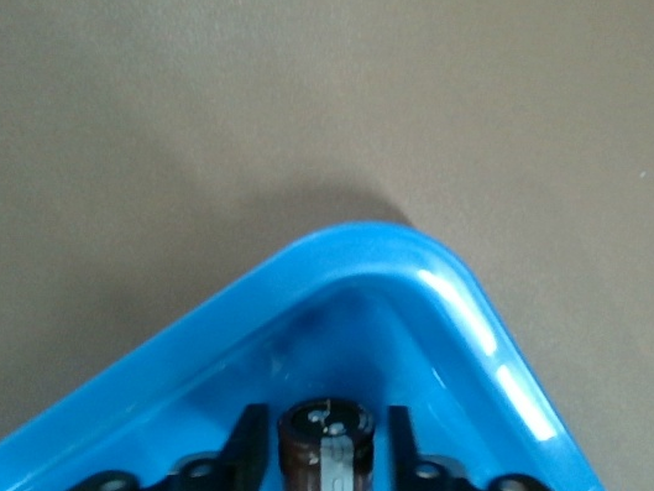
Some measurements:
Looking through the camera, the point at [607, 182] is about 0.154 metres away.
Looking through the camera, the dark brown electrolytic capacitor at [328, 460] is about 0.128 metres away.
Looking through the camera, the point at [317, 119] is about 0.147 metres away.
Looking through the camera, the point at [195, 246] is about 0.152 metres away.
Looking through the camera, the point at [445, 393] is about 0.160 metres away.
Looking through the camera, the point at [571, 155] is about 0.152 metres away.
